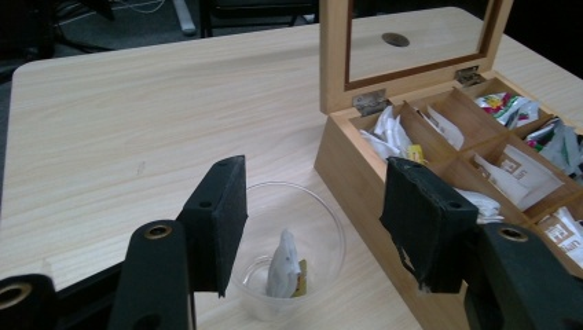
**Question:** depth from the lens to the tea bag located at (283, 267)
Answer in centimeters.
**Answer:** 18.8 cm.

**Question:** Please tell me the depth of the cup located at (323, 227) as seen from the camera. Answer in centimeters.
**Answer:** 18.1 cm.

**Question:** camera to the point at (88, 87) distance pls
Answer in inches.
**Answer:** 14.2 in.

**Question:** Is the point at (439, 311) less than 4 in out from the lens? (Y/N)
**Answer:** N.

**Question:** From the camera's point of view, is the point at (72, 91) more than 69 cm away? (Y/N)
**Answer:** N.

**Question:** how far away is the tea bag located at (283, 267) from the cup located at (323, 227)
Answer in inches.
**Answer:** 1.5 in.

